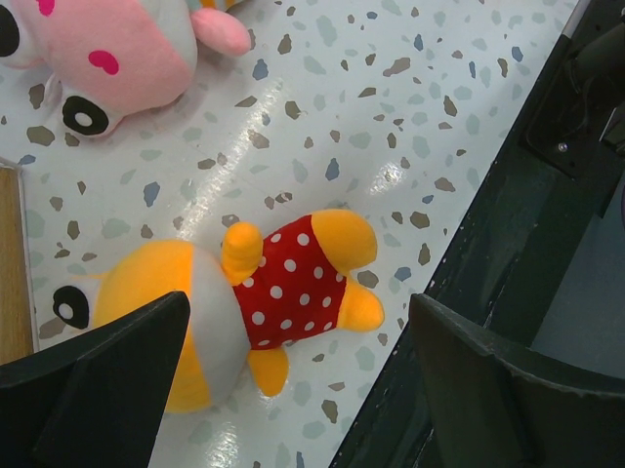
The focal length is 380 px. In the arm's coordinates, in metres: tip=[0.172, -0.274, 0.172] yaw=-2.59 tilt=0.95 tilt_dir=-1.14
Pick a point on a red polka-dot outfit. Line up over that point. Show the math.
Red polka-dot outfit: pixel (291, 297)
Spot straight below the gripper: (279, 290)
Offset right in the picture ≈ 0.008 m
Offset up in the picture ≈ -0.005 m
Picture right, in the arm's axes = (cos(yaw), sin(yaw)) = (cos(-2.59), sin(-2.59)) = (-0.852, -0.524)
Picture up, in the arm's axes = (-sin(yaw), cos(yaw)) = (0.524, -0.852)
Move = offset right × picture right + offset up × picture up = 0.008 × (-0.852, -0.524) + (-0.005) × (0.524, -0.852) = (-0.009, 0.000) m
Goal = tip + move = (0.172, -0.274) + (-0.009, 0.000) = (0.163, -0.274) m
Length of the move = √((-0.009)² + 0.000²) = 0.009 m
Lined up before the move (within 0.02 m)? 0.009 < 0.02, so yes
